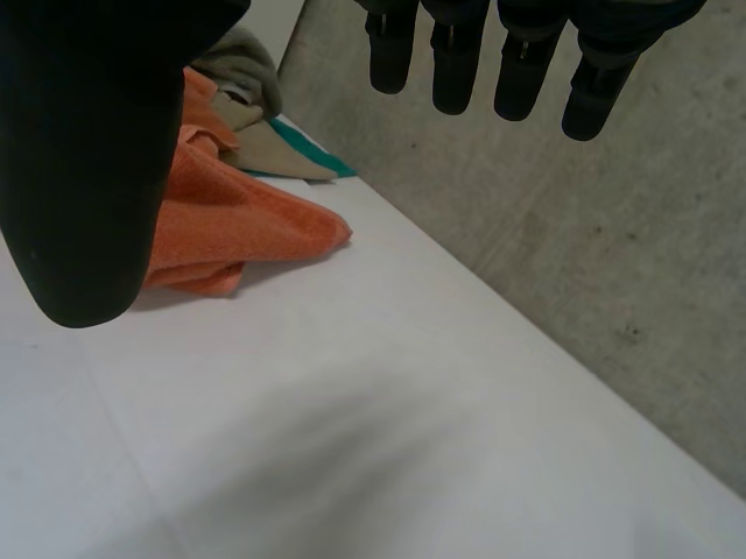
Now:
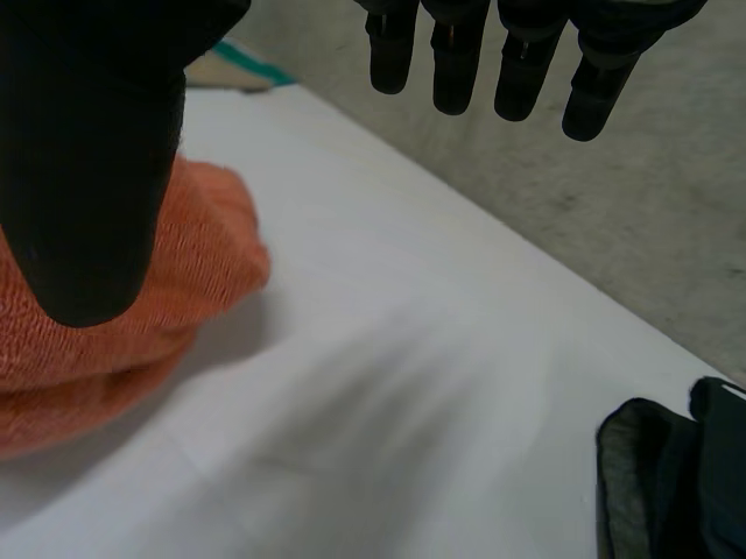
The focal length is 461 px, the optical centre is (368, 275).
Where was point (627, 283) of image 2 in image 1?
[697, 434]
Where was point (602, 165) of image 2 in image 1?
[674, 304]
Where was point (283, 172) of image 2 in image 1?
[347, 275]
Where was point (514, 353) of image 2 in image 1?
[591, 521]
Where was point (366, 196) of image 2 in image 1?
[427, 307]
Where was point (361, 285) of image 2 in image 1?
[429, 422]
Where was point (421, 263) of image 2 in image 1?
[486, 395]
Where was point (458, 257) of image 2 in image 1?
[521, 389]
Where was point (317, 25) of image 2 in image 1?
[386, 125]
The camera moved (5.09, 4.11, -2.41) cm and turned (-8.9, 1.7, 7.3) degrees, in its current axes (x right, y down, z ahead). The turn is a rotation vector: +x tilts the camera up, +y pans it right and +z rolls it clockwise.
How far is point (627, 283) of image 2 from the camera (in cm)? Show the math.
In image 1: (697, 434)
Lens distortion: small
With the camera's turn undone = (697, 434) rotated by (8.9, -1.7, -7.3) degrees = (679, 316)
Disparity in x = 679 - 627 = 52 px
Pixels from centre = 679 - 368 = 311 px
Depth = (focal length × move right - pixels from centre × move ahead) / disparity = (461 × 5.09 - 311 × (-2.41)) / 52 = (2346.49 - (-749.51)) / 52 = 3096 / 52 = 59.5 cm
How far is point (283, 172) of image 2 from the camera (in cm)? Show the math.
In image 1: (347, 275)
Lens distortion: small
With the camera's turn undone = (347, 275) rotated by (8.9, -1.7, -7.3) degrees = (329, 207)
Disparity in x = 329 - 283 = 46 px
Pixels from centre = 329 - 368 = -39 px
Depth = (focal length × move right - pixels from centre × move ahead) / disparity = (461 × 5.09 - (-39) × (-2.41)) / 46 = (2346.49 - 93.99) / 46 = 2252.5 / 46 = 49.0 cm
